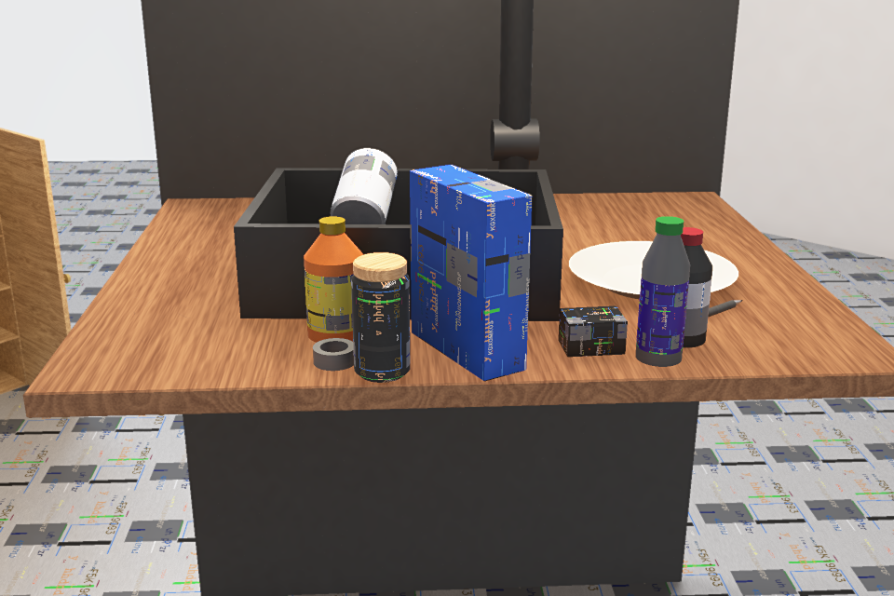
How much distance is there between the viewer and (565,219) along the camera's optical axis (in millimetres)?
1698

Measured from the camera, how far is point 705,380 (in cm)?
113.0

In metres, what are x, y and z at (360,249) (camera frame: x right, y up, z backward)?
(-0.105, 0.060, -1.252)

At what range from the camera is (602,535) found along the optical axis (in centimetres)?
211.6

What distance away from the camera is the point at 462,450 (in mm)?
2025

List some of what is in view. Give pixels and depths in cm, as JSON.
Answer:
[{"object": "jar", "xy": [381, 317], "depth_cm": 108.1}, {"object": "can", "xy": [365, 188], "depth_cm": 134.8}]

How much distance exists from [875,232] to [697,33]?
2748 mm

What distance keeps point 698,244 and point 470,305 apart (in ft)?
0.919

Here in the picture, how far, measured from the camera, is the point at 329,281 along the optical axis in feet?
3.877

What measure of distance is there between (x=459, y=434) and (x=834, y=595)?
0.862 meters

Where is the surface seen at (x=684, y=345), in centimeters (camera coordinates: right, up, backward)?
(27.8, -5.5, -120.3)

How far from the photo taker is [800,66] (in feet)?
13.740

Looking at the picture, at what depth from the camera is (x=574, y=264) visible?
4.655 ft

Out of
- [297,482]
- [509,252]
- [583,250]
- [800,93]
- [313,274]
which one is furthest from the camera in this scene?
[800,93]

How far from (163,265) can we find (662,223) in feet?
2.423

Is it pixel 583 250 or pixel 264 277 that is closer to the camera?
pixel 264 277

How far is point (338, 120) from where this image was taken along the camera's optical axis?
1779 millimetres

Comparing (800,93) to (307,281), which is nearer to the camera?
(307,281)
